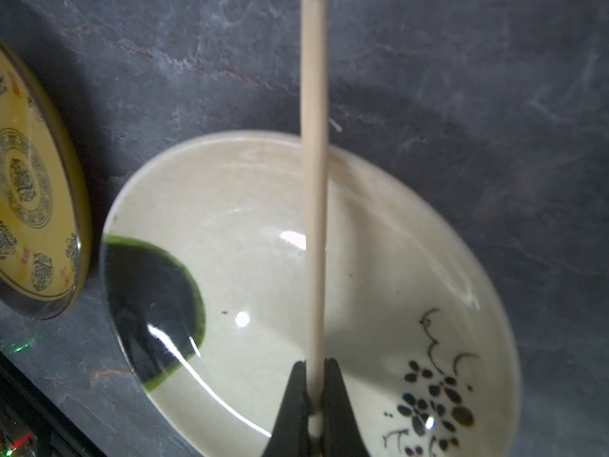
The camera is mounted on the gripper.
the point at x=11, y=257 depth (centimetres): 18
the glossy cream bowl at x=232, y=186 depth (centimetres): 9
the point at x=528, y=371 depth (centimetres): 8
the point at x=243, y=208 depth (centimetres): 9
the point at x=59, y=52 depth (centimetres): 13
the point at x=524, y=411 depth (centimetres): 8
